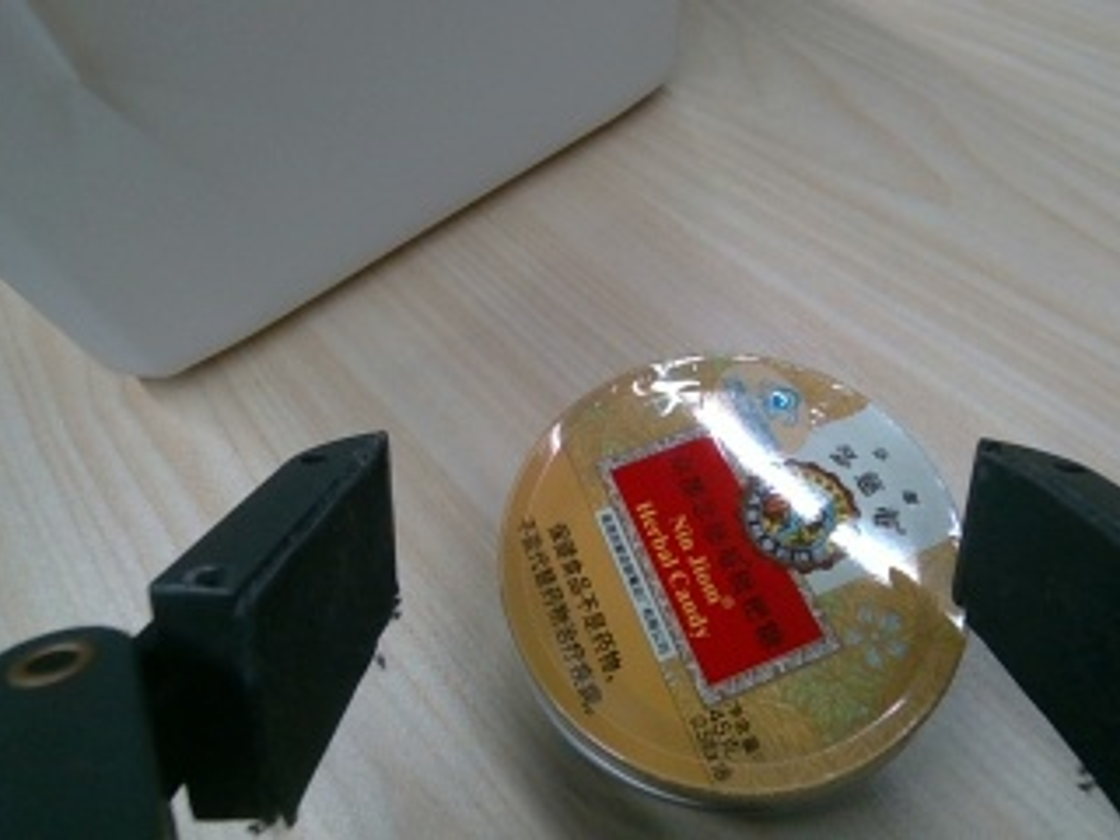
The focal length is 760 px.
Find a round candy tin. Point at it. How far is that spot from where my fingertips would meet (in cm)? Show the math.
Where the fingertips would meet: at (660, 464), depth ≈ 11.2 cm
Round candy tin: at (729, 554), depth ≈ 11.2 cm
Forward = object depth − fingertip depth = 11.2 − 11.2 = 0.0 cm
Right of the fingertips ≈ 1.0 cm
Down from the fingertips ≈ 1.3 cm
Total distance = √(forward² + right² + down²) = √(0.0² + 1.0² + 1.3²) = 1.6 cm
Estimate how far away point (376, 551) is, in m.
0.09
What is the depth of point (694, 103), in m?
0.21
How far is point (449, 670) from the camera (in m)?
0.14
